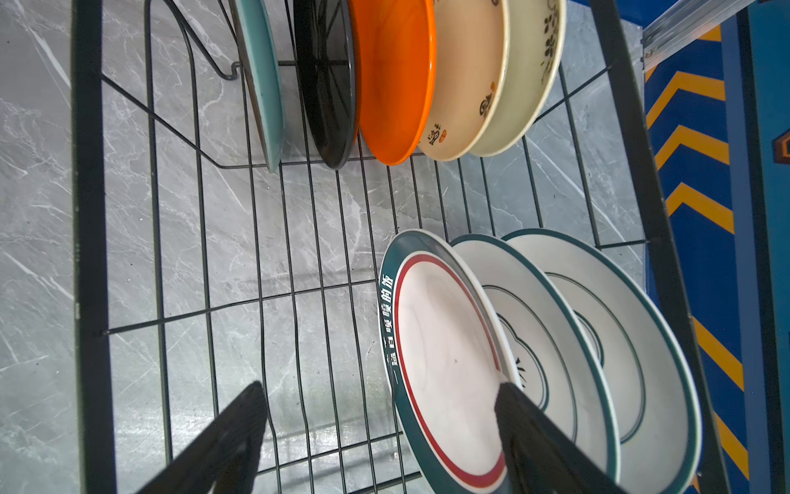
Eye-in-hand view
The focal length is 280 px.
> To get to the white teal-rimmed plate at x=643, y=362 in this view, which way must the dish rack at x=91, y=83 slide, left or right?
right
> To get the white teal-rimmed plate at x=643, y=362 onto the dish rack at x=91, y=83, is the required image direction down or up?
up
